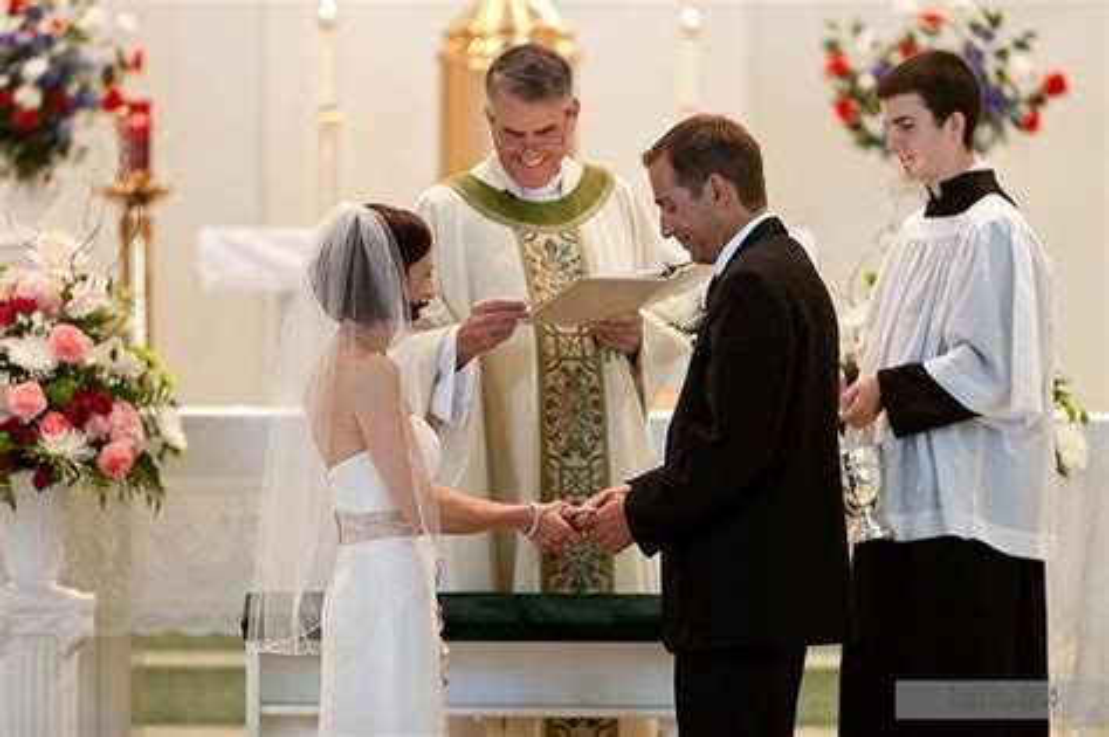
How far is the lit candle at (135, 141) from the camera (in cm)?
1794.4
